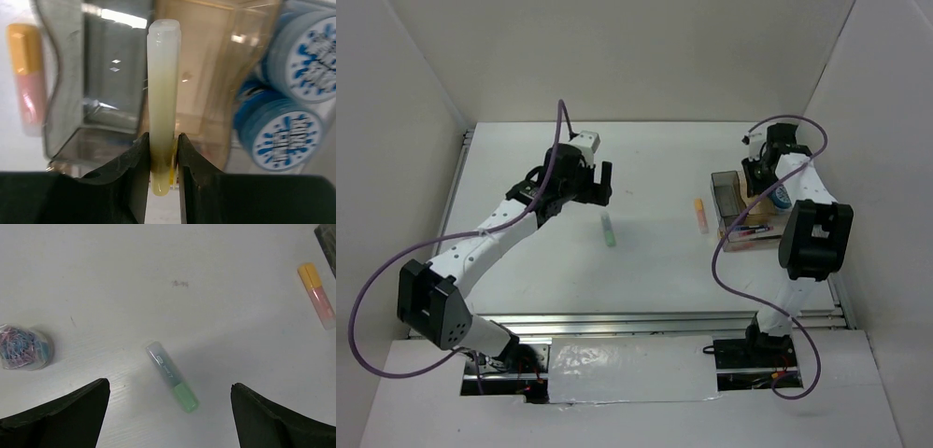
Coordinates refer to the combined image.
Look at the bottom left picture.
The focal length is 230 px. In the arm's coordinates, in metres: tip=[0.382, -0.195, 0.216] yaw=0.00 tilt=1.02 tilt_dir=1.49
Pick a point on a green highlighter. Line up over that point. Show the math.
Green highlighter: at (172, 377)
Spot straight below the gripper: (157, 388)
Error right in the picture ≈ 0.022 m
Error up in the picture ≈ 0.017 m
Picture right, in the arm's axes = (cos(yaw), sin(yaw)) = (cos(0.00), sin(0.00)) = (1.000, 0.000)
Picture up, in the arm's axes = (-sin(yaw), cos(yaw)) = (0.000, 1.000)
Move = error right × picture right + error up × picture up = 0.022 × (1.000, 0.000) + 0.017 × (0.000, 1.000) = (0.022, 0.017) m
Goal = tip + move = (0.382, -0.195) + (0.022, 0.017) = (0.404, -0.178) m
Distance to move = √(0.022² + 0.017²) = 0.028 m
Already lined up (within 0.02 m)? 0.028 ≥ 0.02, so no
